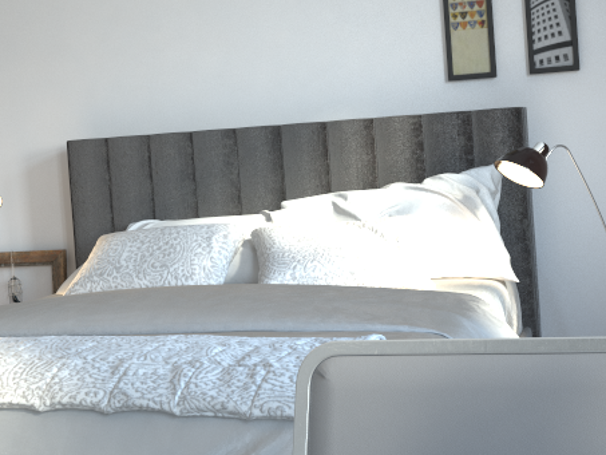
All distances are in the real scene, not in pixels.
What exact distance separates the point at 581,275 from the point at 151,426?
7.42 feet

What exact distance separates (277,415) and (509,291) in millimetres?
1760

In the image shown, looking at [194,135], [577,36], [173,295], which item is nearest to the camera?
[173,295]

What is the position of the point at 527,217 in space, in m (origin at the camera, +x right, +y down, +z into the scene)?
(0.74, -0.03, 3.92)

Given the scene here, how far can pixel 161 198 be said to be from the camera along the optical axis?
169 inches

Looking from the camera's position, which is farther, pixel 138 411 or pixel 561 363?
pixel 138 411

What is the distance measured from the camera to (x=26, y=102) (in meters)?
4.60

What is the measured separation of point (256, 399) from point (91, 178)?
7.96ft

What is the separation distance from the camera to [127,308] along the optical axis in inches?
119

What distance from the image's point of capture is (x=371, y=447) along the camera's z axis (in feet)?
3.82

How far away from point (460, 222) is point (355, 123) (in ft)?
1.87

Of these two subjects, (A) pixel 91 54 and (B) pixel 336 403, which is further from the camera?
(A) pixel 91 54

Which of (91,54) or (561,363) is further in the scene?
(91,54)

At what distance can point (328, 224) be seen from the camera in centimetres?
369

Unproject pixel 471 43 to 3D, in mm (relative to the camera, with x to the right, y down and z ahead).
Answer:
(580, -634, 4070)

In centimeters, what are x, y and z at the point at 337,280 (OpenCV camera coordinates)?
(10, 15, 343)

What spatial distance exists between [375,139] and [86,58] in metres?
1.22

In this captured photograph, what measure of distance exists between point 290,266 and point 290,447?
140 cm

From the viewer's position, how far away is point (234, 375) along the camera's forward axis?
7.12 ft

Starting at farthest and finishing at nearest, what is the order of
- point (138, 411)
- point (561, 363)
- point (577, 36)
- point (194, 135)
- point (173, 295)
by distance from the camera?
1. point (194, 135)
2. point (577, 36)
3. point (173, 295)
4. point (138, 411)
5. point (561, 363)

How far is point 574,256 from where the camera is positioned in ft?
13.3

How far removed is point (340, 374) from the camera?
118 centimetres

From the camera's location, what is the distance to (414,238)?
3609 mm
